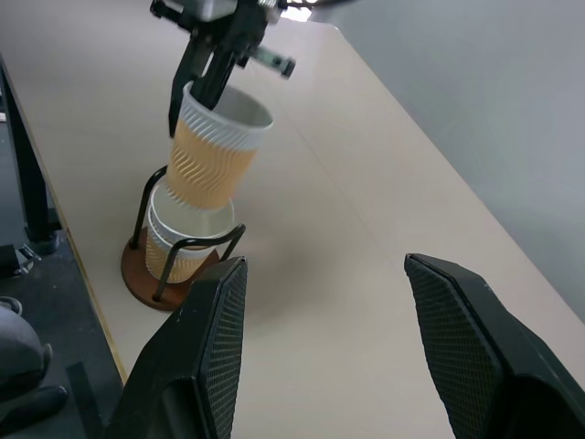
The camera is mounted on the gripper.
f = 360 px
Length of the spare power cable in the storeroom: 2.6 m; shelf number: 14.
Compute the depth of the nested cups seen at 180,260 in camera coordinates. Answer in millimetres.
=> 332 millimeters
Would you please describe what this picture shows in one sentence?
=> A black robotic gripper holds a ribbed tan-and-white cup just above another cup in a round-based holder on a pale tabletop, with another gripper's dark ridged fingers in the foreground.
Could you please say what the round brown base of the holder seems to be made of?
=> Wood, by its look
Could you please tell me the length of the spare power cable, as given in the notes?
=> The spare power cable is 2.6 m long.
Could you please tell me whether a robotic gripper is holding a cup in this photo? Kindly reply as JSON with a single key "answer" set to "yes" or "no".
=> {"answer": "yes"}
